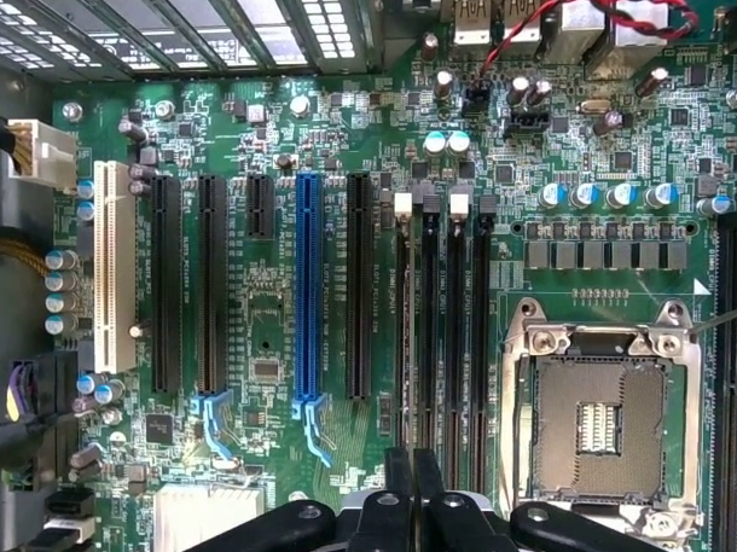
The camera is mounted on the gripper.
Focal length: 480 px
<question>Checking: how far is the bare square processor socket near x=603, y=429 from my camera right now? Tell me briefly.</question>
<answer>Roughly 7.3 in.</answer>
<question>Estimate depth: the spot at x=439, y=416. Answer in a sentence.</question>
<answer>The depth is 7.6 in.</answer>
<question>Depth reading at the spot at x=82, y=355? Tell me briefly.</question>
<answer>8.0 in, roughly.</answer>
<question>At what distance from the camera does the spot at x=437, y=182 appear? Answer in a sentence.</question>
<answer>That's 7.6 in.</answer>
